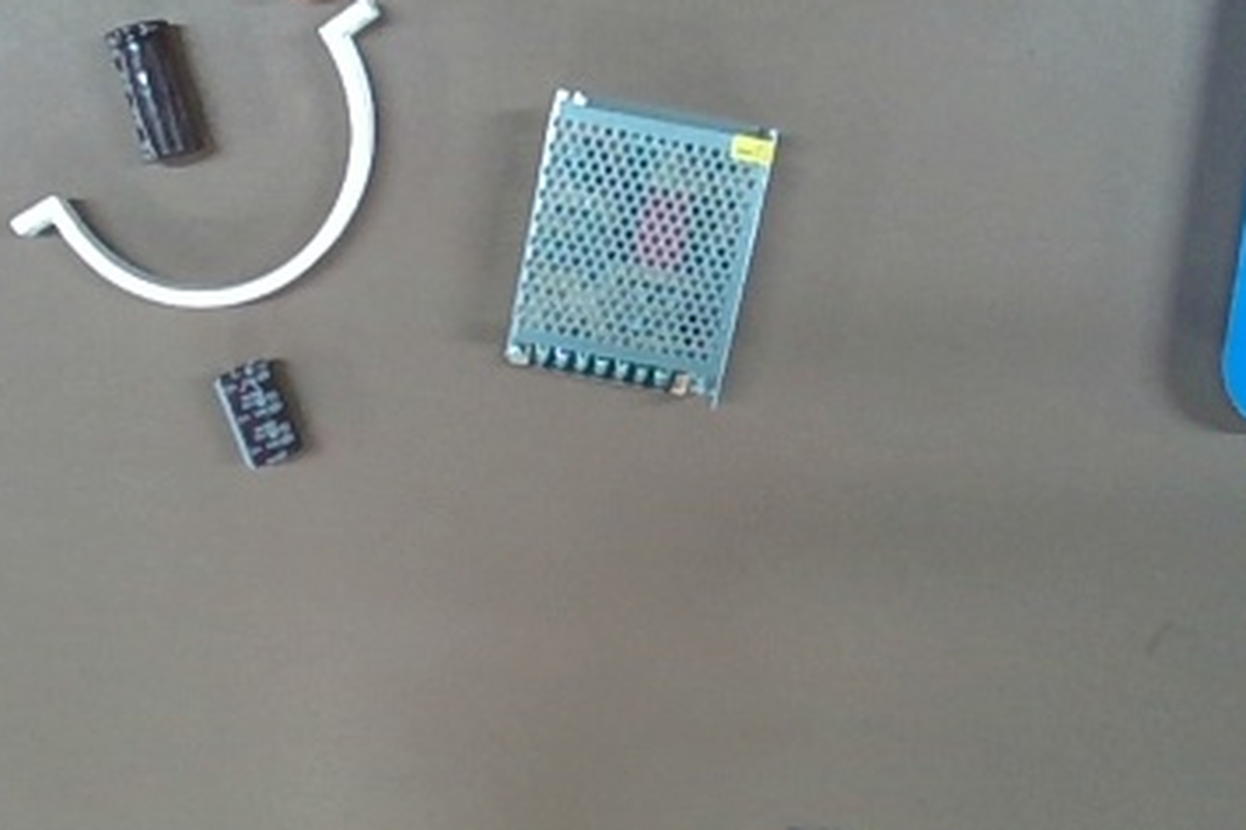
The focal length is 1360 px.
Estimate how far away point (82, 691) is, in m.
0.708
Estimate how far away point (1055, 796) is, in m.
0.695
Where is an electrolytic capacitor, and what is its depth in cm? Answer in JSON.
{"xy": [148, 61], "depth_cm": 61.6}
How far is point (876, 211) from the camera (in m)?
0.640
